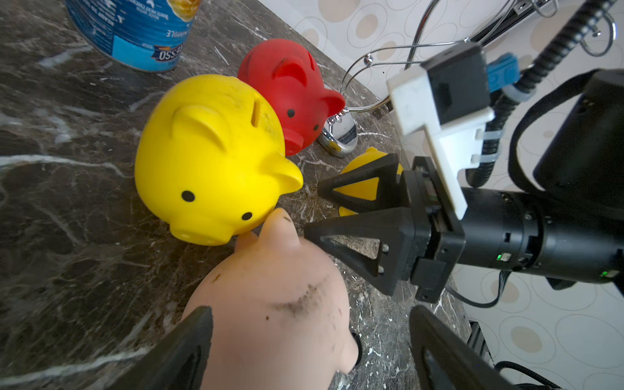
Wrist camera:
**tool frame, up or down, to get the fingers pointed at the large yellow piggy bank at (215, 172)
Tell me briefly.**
It's up.

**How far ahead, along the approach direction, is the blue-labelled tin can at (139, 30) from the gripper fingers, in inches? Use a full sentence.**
Along the tool axis, the blue-labelled tin can at (139, 30) sits beyond the tool tip by 5.9 in.

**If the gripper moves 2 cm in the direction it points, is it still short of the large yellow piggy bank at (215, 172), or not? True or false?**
True.

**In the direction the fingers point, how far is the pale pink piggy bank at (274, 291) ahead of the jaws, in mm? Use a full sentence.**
Only counting the approach direction, the pale pink piggy bank at (274, 291) is forward of the fingertip plane by 21 mm.

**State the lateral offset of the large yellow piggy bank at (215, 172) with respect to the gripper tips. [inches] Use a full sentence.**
The left/right displacement of the large yellow piggy bank at (215, 172) relative to the tool tip is 2.1 in to the left.

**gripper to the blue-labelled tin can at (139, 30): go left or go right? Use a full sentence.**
The blue-labelled tin can at (139, 30) is positioned to the gripper's left.

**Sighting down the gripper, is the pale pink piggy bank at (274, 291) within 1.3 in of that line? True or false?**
True.

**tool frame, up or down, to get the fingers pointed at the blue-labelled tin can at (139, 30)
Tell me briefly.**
It's up.

